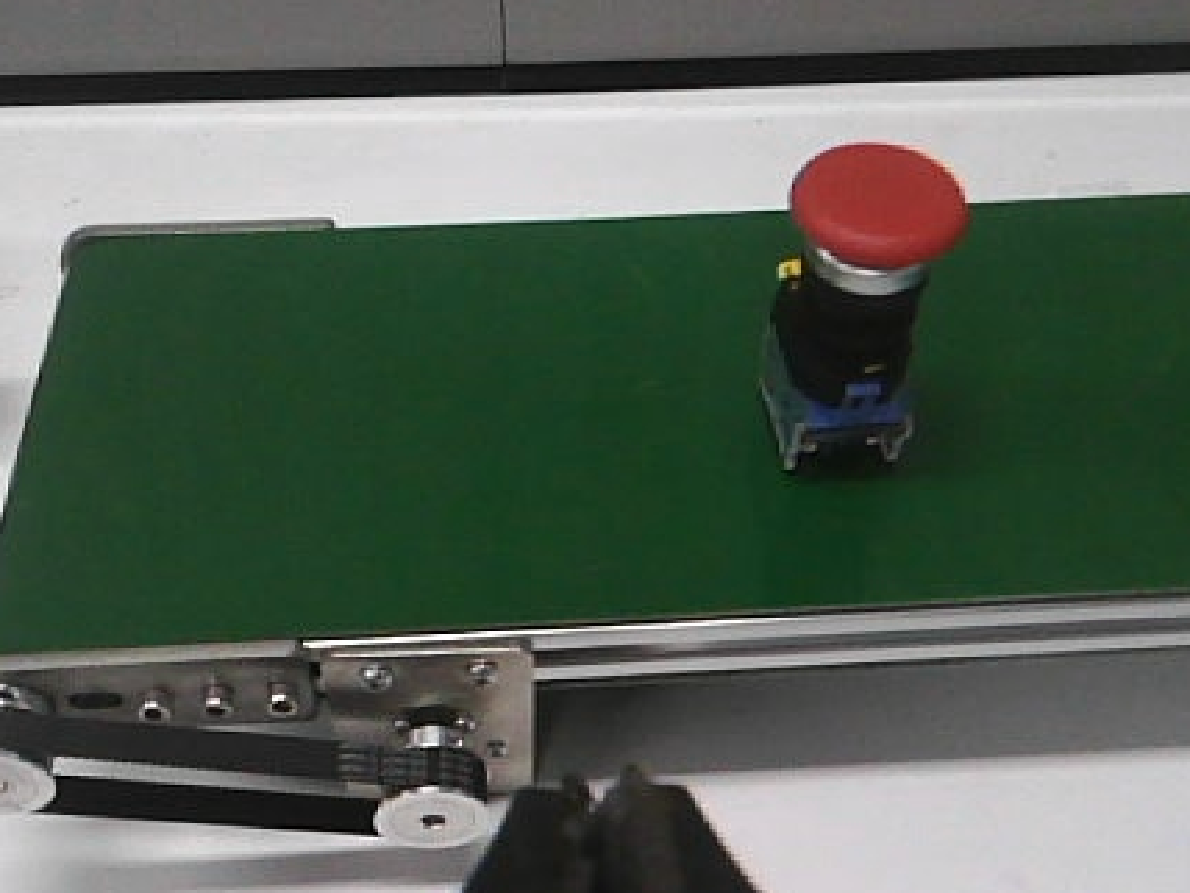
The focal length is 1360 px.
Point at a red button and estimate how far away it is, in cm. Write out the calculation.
Position in the image: (885, 207)
Endpoints: (793, 205), (966, 205)
Size in pixels = 966 - 793 = 173 px
Real size ≈ 3.7 cm
Depth = focal length · real size / size in pixels = 1360 · 3.7 / 173 = 29.1 cm
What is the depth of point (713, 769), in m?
0.37
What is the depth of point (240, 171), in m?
0.54
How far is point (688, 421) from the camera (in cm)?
35.7
